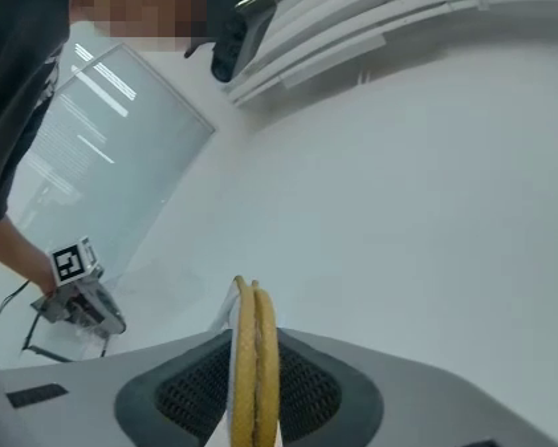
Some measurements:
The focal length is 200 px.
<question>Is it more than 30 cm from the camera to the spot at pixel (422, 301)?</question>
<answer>yes</answer>
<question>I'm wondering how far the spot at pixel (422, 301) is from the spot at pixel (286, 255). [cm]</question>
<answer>46.7 cm</answer>
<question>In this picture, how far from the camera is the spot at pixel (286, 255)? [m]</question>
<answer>0.755 m</answer>
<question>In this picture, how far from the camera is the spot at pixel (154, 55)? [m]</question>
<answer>1.234 m</answer>
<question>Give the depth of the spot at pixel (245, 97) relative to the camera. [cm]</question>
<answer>172.1 cm</answer>
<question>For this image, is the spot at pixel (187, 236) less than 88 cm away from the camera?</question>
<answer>no</answer>
